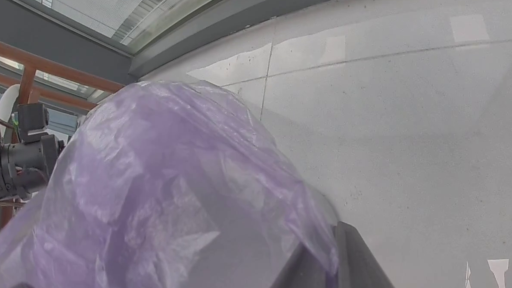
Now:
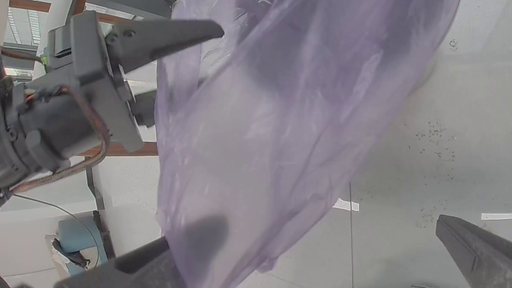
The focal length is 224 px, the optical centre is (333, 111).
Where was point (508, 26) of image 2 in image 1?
[443, 242]
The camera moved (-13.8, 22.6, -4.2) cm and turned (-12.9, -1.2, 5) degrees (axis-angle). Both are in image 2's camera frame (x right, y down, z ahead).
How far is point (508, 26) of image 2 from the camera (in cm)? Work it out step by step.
Match in image 1: (443, 242)
Lens distortion: too large to triangulate
Depth by eye ≈ 29.0 cm
